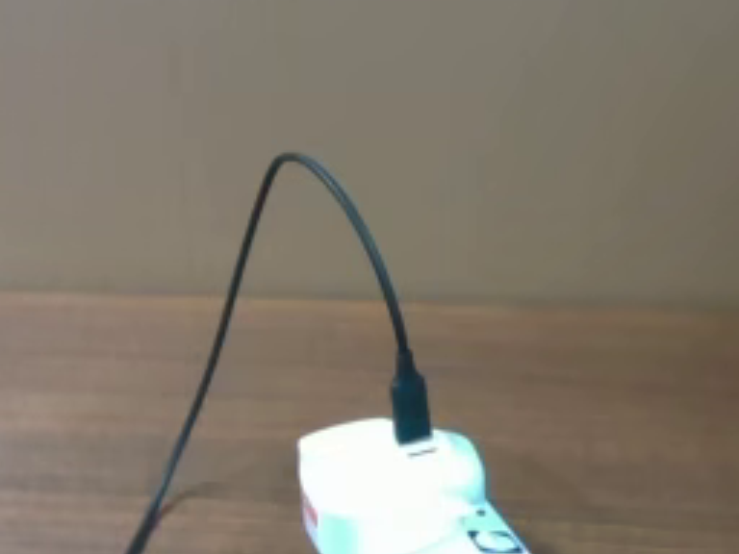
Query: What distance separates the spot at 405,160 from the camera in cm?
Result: About 62.3 cm
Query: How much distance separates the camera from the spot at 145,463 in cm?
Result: About 47.4 cm
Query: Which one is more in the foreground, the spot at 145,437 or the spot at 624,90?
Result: The spot at 145,437
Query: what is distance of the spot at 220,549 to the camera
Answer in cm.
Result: About 40.6 cm
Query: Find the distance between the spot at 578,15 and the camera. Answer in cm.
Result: About 57.1 cm
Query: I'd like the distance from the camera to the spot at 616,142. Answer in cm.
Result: About 59.7 cm
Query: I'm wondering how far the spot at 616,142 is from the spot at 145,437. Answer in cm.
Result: About 33.8 cm
